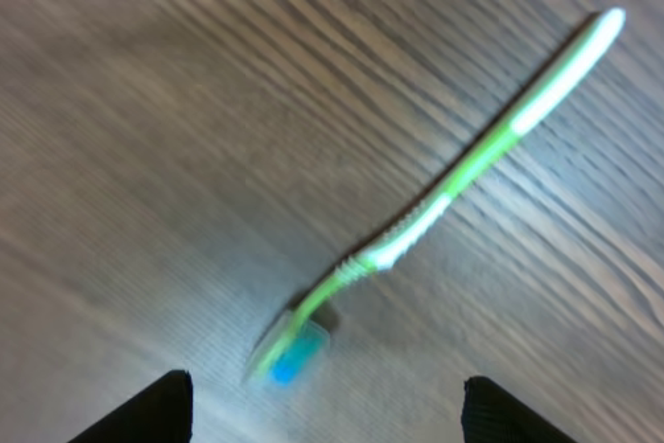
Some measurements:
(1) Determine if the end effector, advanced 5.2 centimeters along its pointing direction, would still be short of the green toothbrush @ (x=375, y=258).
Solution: Yes
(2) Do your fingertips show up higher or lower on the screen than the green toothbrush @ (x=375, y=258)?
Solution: Lower
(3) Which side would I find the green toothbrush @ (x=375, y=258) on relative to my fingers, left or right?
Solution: Right
